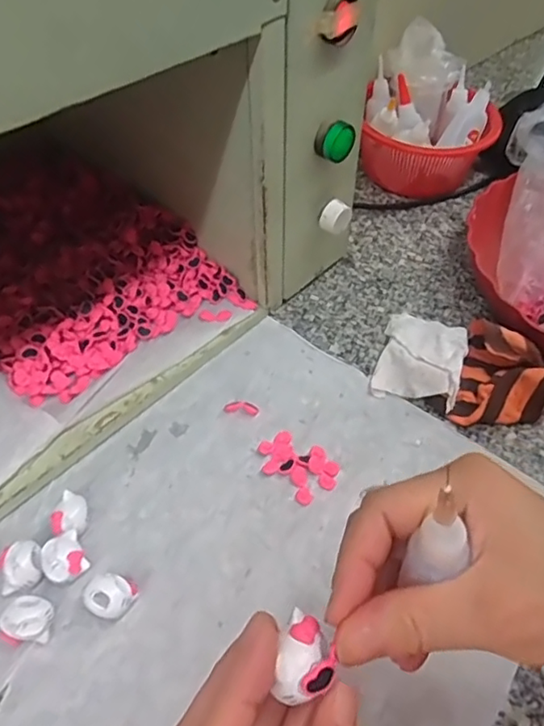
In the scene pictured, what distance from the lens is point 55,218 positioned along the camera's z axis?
496mm

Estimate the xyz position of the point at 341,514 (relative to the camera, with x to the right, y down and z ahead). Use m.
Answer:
(0.045, 0.096, 0.378)

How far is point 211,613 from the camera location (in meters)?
0.342

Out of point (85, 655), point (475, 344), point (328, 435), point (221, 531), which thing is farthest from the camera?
point (475, 344)

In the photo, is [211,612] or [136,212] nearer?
[211,612]

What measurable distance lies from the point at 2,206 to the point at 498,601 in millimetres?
470

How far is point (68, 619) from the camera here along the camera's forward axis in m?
0.346

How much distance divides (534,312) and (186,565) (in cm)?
33.1

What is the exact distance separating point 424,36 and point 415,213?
0.181 metres

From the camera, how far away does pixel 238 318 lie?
46.3 centimetres

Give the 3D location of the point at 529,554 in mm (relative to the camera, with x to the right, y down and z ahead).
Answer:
(89, 66, 199)

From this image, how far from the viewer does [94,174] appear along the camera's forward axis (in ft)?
1.683

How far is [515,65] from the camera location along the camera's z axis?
791mm

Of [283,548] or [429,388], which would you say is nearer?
[283,548]

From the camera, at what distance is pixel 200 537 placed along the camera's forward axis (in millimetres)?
371

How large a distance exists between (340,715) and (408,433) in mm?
233

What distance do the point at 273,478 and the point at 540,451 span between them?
0.626 feet

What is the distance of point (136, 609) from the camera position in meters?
0.346

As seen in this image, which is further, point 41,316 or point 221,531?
point 41,316

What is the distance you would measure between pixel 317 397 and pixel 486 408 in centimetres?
12.3

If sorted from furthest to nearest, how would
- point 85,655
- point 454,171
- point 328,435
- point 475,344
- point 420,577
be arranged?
point 454,171, point 475,344, point 328,435, point 85,655, point 420,577

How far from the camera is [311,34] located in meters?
0.326

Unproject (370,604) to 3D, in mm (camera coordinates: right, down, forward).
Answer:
(34, 83, 205)
